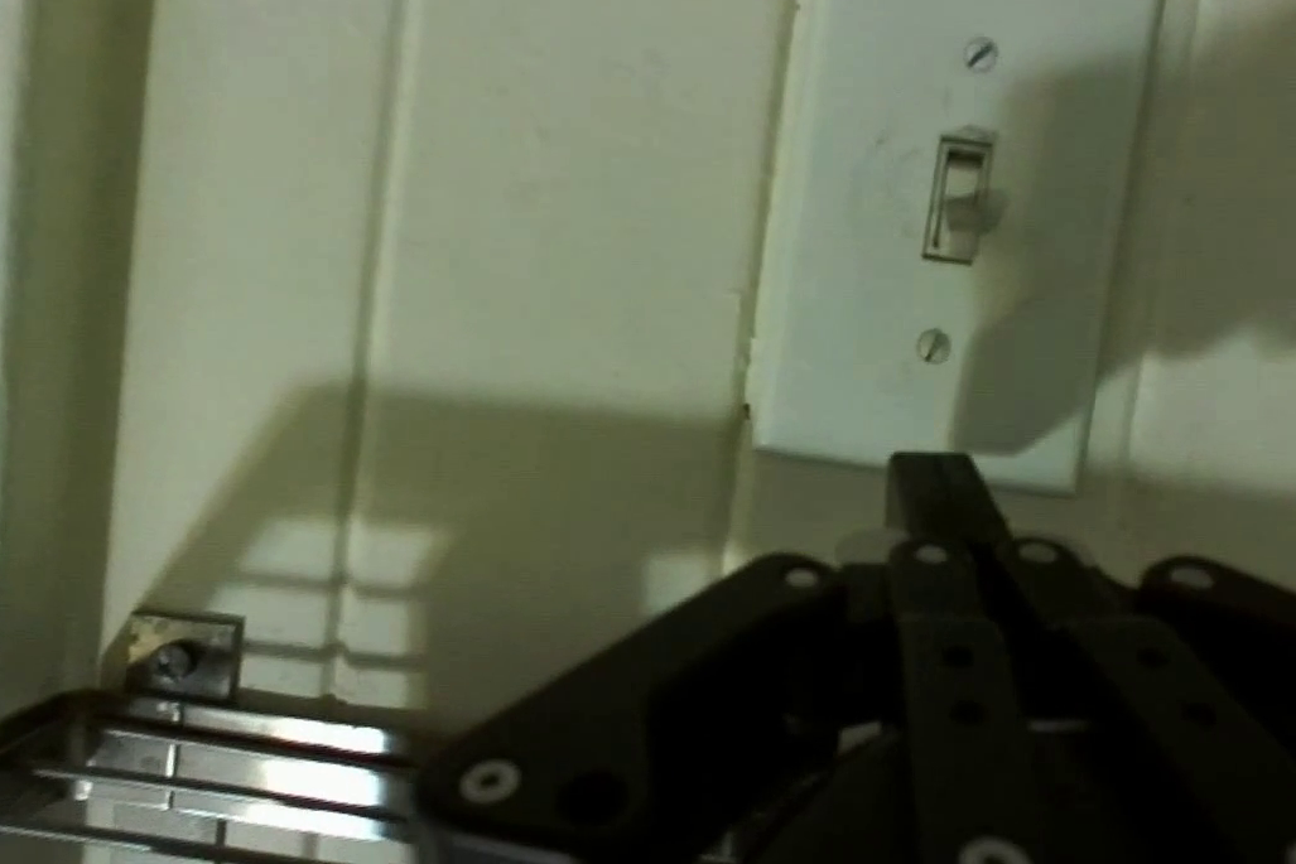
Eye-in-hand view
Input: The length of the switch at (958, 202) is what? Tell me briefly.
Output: Measured along its longest side, the switch at (958, 202) is about 2.6cm.
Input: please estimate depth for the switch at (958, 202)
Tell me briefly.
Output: The distance from the camera to the switch at (958, 202) is 19.3cm.
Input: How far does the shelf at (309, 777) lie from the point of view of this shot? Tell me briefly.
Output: The estimated depth of the shelf at (309, 777) from the camera is 20.2cm.
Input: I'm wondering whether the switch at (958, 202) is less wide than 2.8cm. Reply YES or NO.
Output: YES
